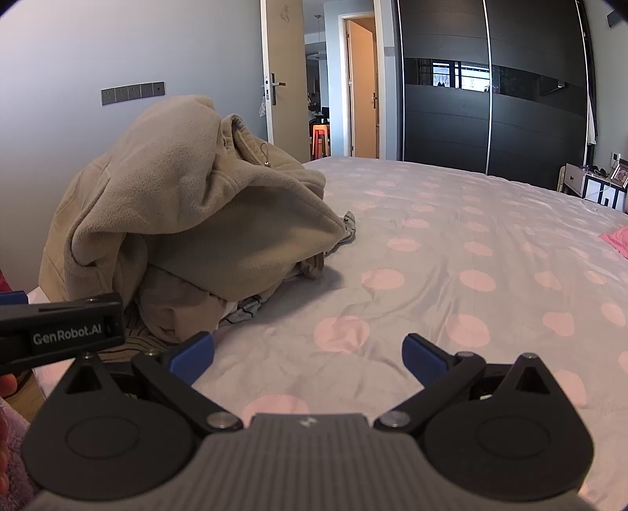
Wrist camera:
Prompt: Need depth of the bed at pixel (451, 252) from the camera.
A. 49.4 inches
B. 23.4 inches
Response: B

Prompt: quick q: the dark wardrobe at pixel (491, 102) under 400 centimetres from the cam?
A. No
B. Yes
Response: B

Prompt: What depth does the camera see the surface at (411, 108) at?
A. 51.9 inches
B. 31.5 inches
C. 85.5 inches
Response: C

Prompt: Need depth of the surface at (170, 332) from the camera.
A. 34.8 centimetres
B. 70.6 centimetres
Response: A

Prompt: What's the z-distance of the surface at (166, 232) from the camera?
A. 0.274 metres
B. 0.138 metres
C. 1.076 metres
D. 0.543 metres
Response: A

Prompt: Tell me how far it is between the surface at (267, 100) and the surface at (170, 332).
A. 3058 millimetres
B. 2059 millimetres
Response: B

